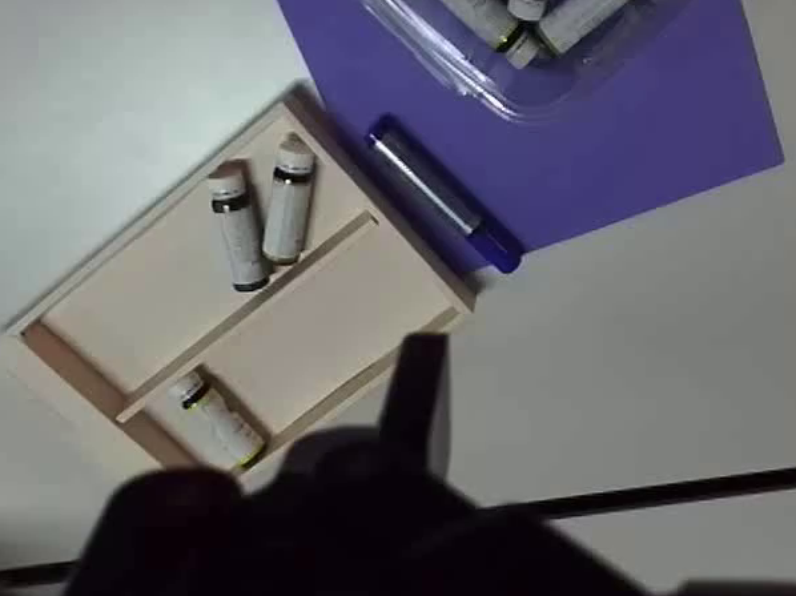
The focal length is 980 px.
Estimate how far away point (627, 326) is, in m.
0.670
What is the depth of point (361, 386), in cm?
66.3
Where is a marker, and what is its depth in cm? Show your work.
Location: (401, 156)
Edges: (372, 126), (515, 269)
Apparent size = √((515 − 372)² + (269 − 126)²) = 202 px
Actual size ≈ 12.9 cm
Depth = focal length × actual size ÷ apparent size = 980 × 12.9 ÷ 202 = 62.6 cm
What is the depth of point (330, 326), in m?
0.667
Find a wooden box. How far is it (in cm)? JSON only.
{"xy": [147, 315], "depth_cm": 66.4}
